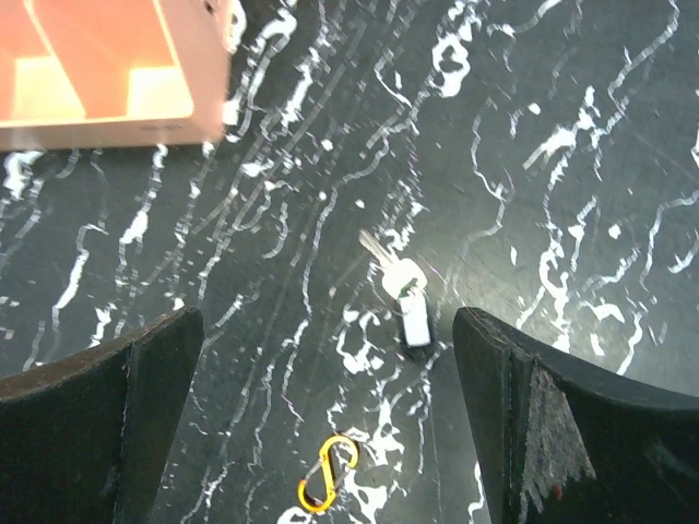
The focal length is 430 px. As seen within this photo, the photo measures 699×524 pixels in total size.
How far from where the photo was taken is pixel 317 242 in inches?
11.36

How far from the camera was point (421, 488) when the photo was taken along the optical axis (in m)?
0.26

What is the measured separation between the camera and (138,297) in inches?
12.24

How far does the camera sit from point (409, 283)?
0.27 m

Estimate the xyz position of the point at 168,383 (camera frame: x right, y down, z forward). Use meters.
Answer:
(-0.050, 0.032, 0.118)

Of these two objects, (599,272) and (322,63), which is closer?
(599,272)

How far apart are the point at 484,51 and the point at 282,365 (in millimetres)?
246

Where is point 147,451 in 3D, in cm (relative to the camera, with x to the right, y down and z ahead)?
(-5.0, 4.6, 10.5)

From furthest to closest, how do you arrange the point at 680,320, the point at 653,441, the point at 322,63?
the point at 322,63
the point at 680,320
the point at 653,441

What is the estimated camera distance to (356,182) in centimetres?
28.8

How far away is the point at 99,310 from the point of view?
31.6 cm

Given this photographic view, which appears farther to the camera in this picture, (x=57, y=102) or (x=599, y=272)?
(x=57, y=102)

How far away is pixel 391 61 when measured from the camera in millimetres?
294

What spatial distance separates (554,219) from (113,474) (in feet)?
0.83

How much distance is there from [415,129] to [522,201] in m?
0.08

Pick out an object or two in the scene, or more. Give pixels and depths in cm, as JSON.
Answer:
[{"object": "dark fob", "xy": [415, 329], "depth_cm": 26.6}, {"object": "orange slotted organizer", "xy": [109, 76], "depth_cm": 31.3}, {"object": "tiny orange S-shaped clip", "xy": [328, 475], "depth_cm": 26.4}]

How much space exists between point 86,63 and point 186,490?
0.978ft

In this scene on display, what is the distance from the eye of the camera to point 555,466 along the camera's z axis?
0.08 meters
